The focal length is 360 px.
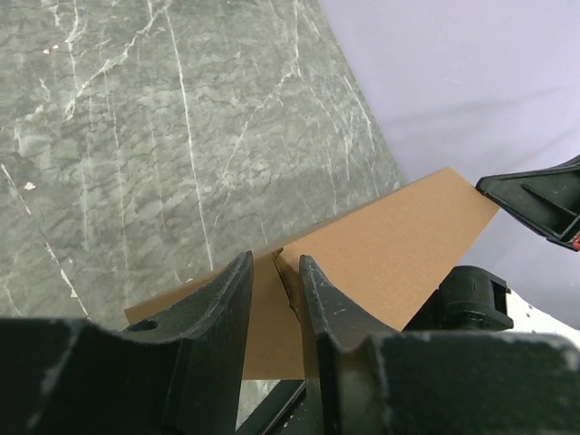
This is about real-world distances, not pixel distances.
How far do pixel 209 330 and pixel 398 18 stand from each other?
720 millimetres

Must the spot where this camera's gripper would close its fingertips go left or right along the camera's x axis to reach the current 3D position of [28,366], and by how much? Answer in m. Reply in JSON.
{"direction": "left", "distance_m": 0.017}

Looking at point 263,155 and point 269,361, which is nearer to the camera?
point 269,361

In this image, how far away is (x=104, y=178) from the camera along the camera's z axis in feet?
0.967

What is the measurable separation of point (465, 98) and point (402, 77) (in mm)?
120

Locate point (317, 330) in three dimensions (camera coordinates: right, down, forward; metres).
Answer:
(0.006, 0.023, 0.074)

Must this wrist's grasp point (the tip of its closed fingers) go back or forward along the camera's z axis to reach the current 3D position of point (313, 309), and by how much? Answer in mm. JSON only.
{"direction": "back", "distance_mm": 60}

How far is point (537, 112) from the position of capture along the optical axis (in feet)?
1.887

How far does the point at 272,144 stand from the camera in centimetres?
45.6

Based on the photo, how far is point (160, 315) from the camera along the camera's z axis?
0.083 m

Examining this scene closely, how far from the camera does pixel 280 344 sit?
16.3 centimetres

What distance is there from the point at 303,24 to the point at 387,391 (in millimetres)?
674

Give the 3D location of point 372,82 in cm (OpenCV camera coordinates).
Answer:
(16.4, -27.2, 69.8)

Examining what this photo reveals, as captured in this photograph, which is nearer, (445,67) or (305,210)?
(305,210)

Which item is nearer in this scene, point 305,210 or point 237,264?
point 237,264

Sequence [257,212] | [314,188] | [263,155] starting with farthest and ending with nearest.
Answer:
[314,188] → [263,155] → [257,212]

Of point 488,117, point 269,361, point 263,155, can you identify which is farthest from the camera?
point 488,117

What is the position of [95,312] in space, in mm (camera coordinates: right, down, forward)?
(-143, 69, 261)

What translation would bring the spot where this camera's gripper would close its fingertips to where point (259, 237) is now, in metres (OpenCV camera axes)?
(-0.026, 0.002, 0.245)

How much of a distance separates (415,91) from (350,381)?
0.714 meters

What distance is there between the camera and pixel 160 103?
356 millimetres

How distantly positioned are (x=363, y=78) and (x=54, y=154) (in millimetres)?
580

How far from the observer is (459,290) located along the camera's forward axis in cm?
43.5

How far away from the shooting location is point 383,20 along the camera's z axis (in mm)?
655

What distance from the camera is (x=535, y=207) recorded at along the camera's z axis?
317 mm

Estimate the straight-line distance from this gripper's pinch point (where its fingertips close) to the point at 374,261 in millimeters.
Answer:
59

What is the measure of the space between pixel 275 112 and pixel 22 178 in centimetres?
30.7
